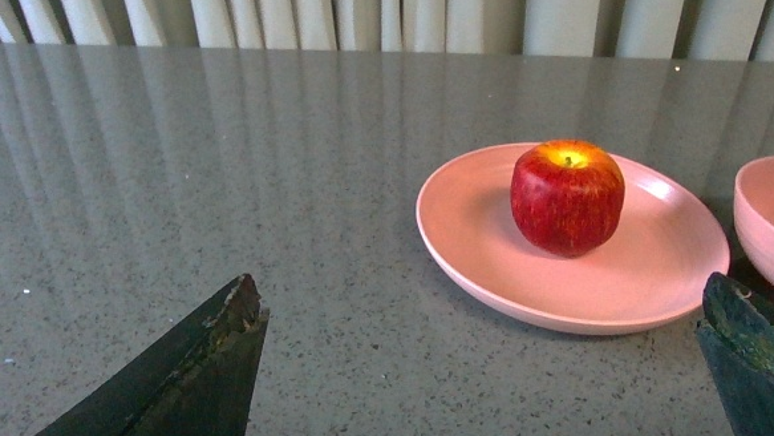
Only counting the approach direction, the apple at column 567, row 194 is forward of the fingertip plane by 183mm.
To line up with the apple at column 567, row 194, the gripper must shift right.
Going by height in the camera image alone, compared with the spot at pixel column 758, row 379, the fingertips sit higher.
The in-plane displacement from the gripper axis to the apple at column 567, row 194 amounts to 75mm right and 98mm down.
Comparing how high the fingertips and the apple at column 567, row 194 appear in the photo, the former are lower.
